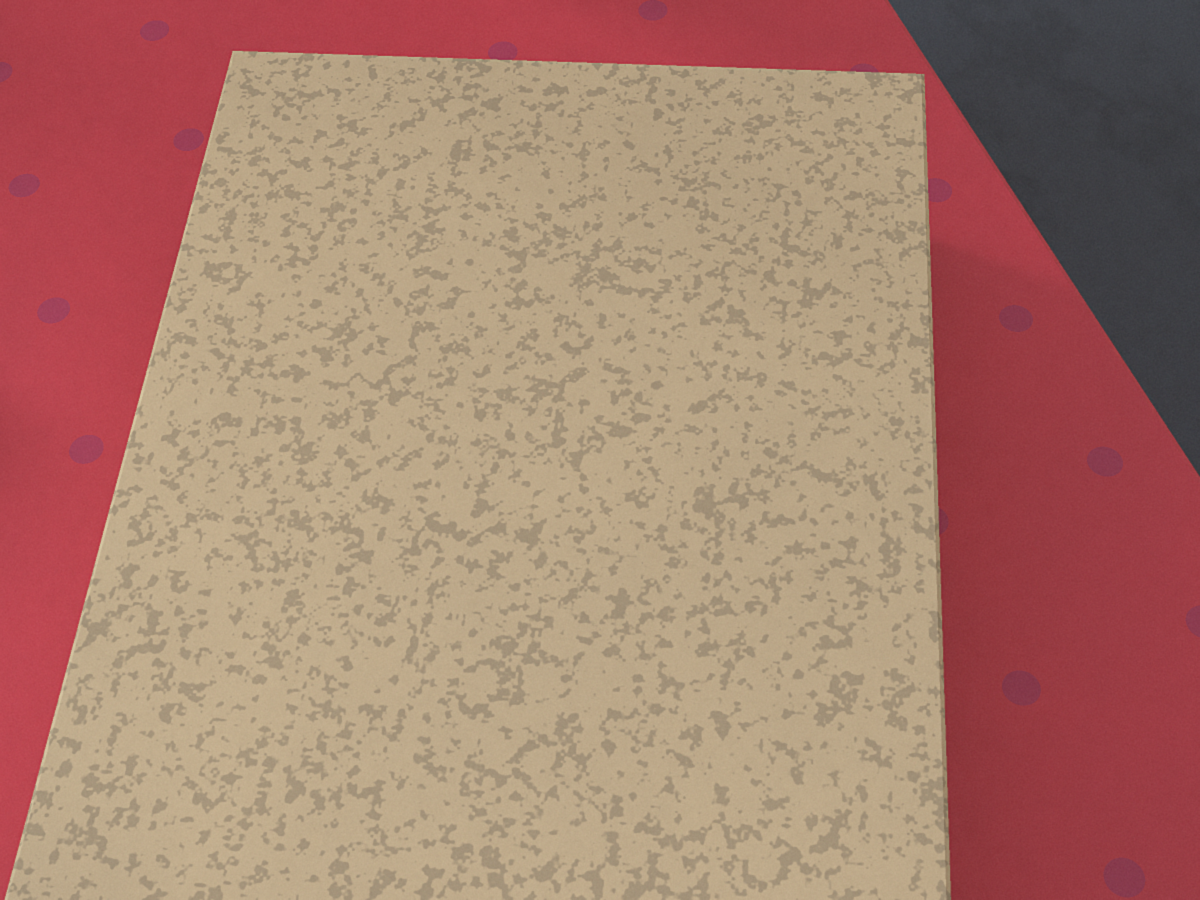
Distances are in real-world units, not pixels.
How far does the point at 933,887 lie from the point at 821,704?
34mm

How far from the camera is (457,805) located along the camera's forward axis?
27.6 cm

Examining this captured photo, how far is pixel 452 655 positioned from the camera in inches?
11.43

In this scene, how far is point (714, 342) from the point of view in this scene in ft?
1.06

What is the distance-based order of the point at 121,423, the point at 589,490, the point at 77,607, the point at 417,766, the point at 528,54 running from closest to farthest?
the point at 417,766 < the point at 589,490 < the point at 77,607 < the point at 121,423 < the point at 528,54

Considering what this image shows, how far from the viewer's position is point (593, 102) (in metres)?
0.36

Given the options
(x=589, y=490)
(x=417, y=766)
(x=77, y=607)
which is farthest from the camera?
(x=77, y=607)

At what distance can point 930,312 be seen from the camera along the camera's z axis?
0.33 metres

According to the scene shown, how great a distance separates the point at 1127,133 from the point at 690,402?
1.00 m

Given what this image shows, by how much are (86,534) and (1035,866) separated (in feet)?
0.67

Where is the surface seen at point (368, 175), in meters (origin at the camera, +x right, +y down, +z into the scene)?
(-0.047, -0.055, 0.349)

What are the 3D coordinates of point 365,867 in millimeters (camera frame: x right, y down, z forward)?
(-37, 65, 271)

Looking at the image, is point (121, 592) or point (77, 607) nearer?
point (121, 592)

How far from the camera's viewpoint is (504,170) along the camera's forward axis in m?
0.35

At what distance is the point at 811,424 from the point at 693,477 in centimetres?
2.4

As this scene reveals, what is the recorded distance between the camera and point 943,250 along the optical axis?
39.8 cm

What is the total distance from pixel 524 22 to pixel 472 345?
14.8 cm

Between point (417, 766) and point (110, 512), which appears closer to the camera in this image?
point (417, 766)

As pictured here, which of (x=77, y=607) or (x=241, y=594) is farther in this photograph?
(x=77, y=607)

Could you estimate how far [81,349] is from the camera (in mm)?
390

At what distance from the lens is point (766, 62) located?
43.2 centimetres

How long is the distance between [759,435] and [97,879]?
13.5 cm

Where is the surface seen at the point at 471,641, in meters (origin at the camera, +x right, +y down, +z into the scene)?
(-0.022, 0.032, 0.292)
